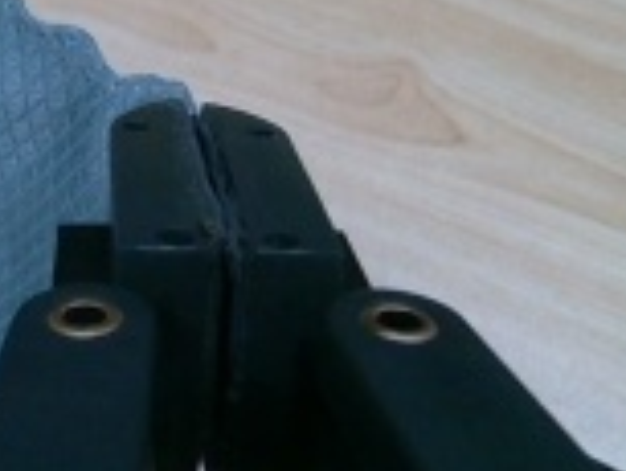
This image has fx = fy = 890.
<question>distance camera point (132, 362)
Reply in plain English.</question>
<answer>The range from the camera to point (132, 362) is 6.3 cm.</answer>
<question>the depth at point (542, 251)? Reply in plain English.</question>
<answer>From the lens, point (542, 251) is about 22.1 cm away.</answer>
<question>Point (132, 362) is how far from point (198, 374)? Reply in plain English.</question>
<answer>Straight-line distance, point (198, 374) to point (132, 362): 1.5 cm.</answer>
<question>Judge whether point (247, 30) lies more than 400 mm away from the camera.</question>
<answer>No</answer>
